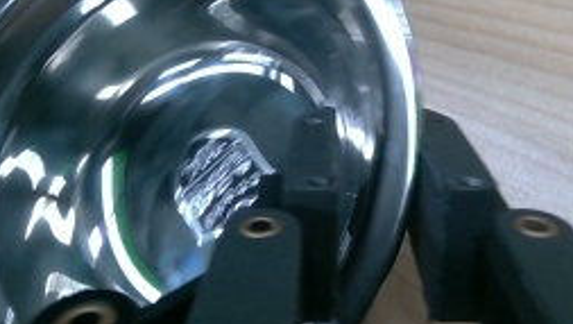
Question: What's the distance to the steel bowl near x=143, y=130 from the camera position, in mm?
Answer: 175 mm.

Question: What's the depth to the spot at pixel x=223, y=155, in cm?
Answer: 16.0 cm.

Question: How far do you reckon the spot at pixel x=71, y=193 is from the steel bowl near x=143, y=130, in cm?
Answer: 3.2 cm.

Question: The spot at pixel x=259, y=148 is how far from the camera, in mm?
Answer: 154 mm.

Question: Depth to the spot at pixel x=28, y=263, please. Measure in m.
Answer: 0.160 m.

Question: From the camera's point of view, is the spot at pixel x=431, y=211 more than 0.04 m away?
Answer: Yes.

